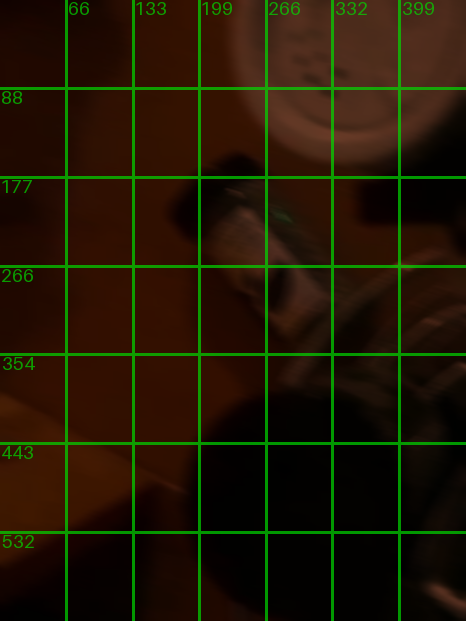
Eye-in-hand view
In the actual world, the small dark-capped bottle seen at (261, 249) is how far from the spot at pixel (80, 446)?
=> 0.132 metres
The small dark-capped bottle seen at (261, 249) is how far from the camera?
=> 0.399 metres
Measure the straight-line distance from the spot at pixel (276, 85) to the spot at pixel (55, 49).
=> 0.354 metres
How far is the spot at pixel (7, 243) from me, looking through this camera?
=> 0.484 metres
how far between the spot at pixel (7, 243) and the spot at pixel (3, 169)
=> 0.036 metres
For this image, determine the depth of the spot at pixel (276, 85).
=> 0.147 metres
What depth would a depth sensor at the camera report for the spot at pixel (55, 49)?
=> 0.476 metres
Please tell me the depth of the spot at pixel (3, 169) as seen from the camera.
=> 0.485 metres
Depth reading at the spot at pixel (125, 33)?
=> 0.464 metres
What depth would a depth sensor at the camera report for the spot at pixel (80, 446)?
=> 0.459 metres
